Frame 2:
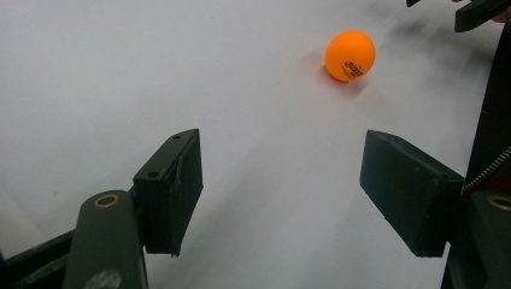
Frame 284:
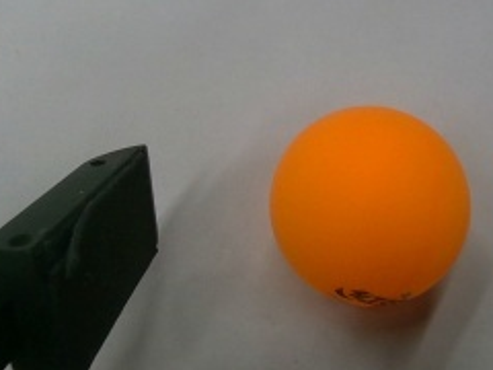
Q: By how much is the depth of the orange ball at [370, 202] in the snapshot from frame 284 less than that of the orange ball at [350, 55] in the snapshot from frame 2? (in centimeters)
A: 12.8cm
